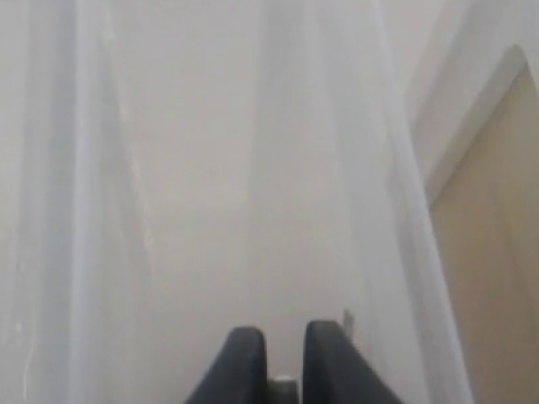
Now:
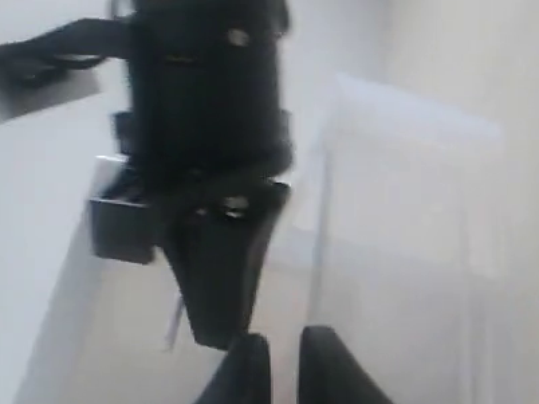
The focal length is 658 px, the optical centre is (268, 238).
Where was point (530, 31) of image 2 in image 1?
out of view
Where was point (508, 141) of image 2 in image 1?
out of view
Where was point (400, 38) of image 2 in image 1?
out of view
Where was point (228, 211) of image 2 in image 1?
out of view
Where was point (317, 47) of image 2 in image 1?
out of view
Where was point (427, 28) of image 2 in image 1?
out of view
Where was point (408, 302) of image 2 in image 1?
out of view
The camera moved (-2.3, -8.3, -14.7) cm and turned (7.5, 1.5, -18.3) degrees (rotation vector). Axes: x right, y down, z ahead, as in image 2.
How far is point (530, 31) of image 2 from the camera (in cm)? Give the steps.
Match in image 1: out of view, so can't triangulate
Estimated depth: about 44.1 cm
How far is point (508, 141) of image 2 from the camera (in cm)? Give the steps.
Match in image 1: out of view, so can't triangulate
Estimated depth: about 42.8 cm
